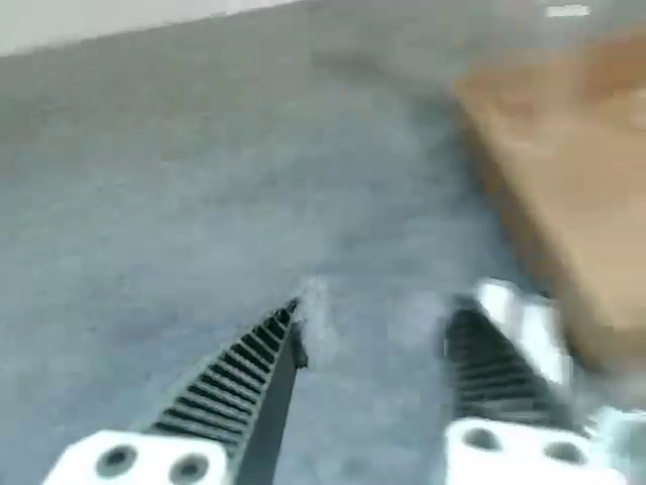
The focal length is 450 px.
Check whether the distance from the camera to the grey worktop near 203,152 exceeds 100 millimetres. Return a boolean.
True
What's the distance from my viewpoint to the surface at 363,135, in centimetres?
29.7 centimetres.
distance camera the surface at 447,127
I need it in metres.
0.288 metres.
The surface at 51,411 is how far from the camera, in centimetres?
23.8 centimetres.
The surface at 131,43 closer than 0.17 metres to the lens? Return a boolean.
False
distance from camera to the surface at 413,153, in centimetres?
28.3 centimetres.
